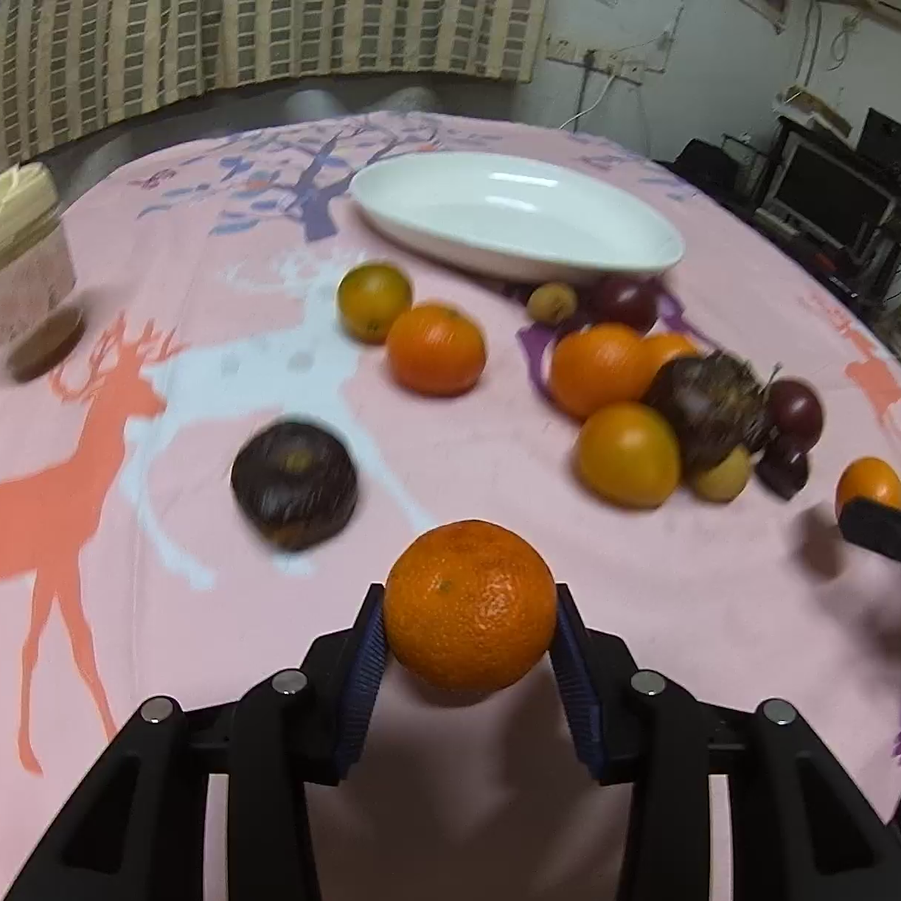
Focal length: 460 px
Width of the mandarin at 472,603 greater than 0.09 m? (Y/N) N
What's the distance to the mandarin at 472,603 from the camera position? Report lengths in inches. Roughly 3.9 in.
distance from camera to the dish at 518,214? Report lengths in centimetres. Maybe 33.1 cm.
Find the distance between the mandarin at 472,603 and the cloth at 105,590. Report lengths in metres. I get 0.130 m.
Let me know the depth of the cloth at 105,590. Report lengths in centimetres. The camera is 11.9 cm from the cloth at 105,590.
